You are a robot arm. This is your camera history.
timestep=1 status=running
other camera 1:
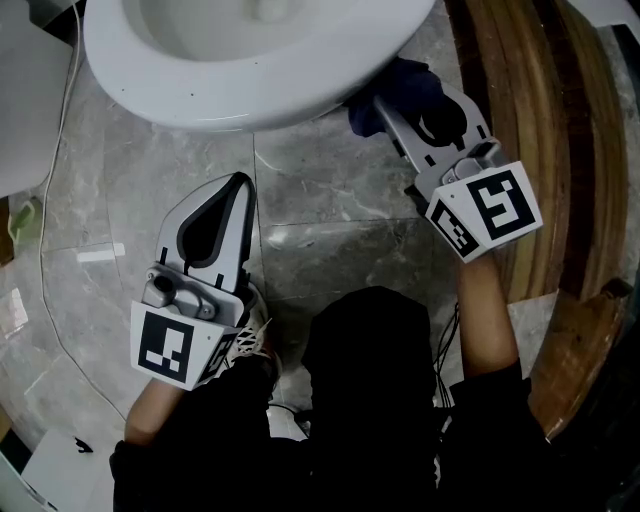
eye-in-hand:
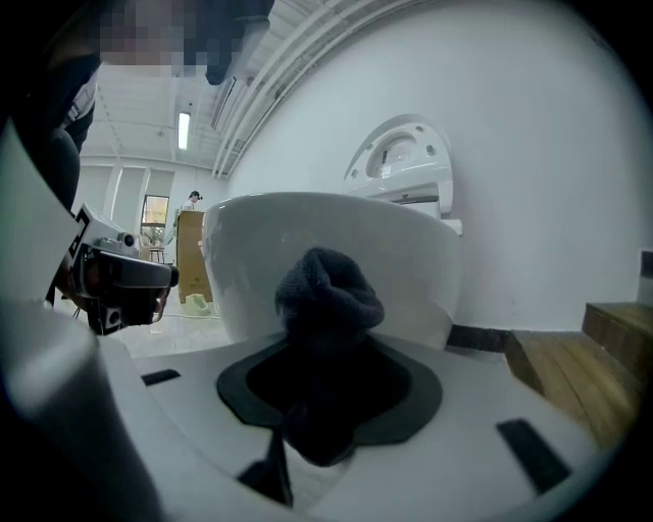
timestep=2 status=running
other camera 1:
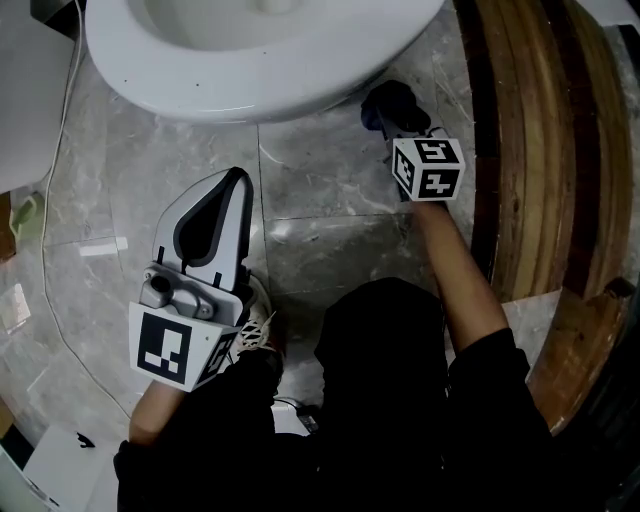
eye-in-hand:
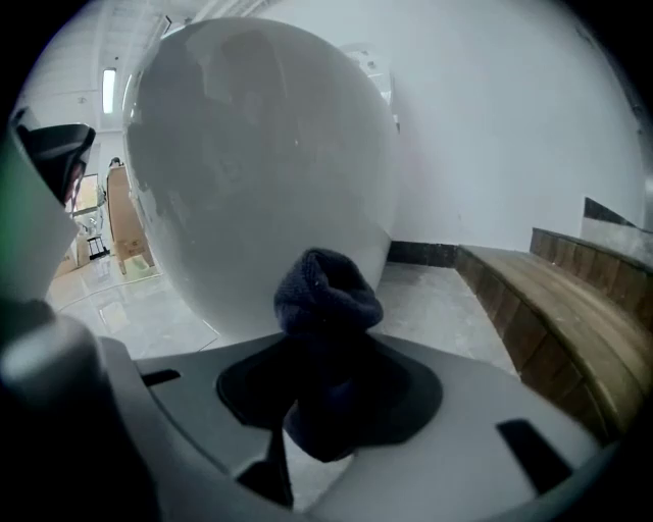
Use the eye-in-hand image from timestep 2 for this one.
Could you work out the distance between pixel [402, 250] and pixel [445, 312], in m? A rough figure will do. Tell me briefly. Around 0.34 metres.
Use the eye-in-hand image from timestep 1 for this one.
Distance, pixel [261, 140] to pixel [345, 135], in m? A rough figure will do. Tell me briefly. Close to 1.85 metres.
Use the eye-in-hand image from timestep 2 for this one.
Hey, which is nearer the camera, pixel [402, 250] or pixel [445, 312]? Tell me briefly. Pixel [445, 312], by the look of it.
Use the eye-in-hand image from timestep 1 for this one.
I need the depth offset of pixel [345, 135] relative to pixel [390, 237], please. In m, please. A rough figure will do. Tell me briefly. About 0.70 metres further away.
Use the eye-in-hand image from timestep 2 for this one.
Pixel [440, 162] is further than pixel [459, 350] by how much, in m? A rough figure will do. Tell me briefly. Pixel [440, 162] is 0.23 metres farther back.
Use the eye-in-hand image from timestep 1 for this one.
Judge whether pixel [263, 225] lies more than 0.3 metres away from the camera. no
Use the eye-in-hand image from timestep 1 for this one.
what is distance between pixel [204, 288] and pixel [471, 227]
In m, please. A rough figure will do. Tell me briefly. approx 1.51 metres
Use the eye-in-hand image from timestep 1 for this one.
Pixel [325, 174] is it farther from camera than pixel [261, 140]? no
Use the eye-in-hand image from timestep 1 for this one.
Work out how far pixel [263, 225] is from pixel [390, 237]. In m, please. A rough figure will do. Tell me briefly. They're about 0.11 metres apart.
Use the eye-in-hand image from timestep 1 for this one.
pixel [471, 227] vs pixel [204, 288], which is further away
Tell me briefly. Pixel [204, 288].
